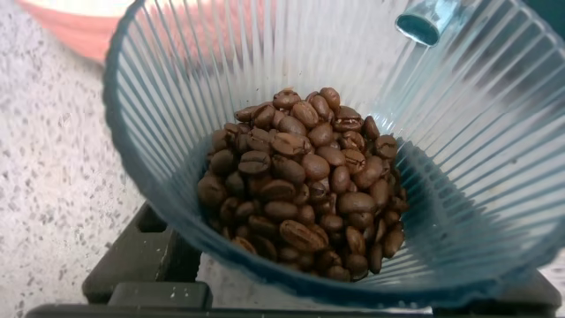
1. Give me the depth of the surface at (38, 56). Answer in centimetres. Return JSON.
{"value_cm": 20.1}
2. Give me the depth of the surface at (84, 83). Answer in centimetres. Return JSON.
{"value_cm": 19.1}
3. Give me the depth of the surface at (37, 137). Answer in centimetres. Return JSON.
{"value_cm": 16.9}
4. Give me the depth of the surface at (42, 88). Answer in centimetres. Return JSON.
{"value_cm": 18.7}
5. Give me the depth of the surface at (127, 187). Answer in centimetres. Return JSON.
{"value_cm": 15.6}
6. Give me the depth of the surface at (68, 244). Answer in centimetres. Return JSON.
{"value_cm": 13.9}
7. Has the surface at (42, 300) got more than 5 centimeters of space between it and the camera? Return JSON.
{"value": true}
